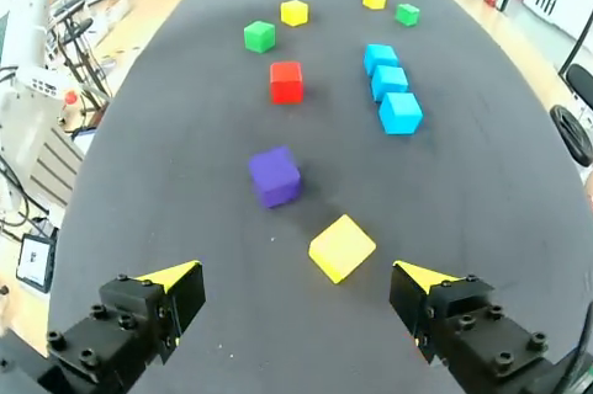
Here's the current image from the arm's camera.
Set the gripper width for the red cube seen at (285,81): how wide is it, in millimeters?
Approximately 30 mm.
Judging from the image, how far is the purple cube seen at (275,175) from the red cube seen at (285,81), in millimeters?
About 104 mm apart.
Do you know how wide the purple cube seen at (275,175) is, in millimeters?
About 33 mm across.
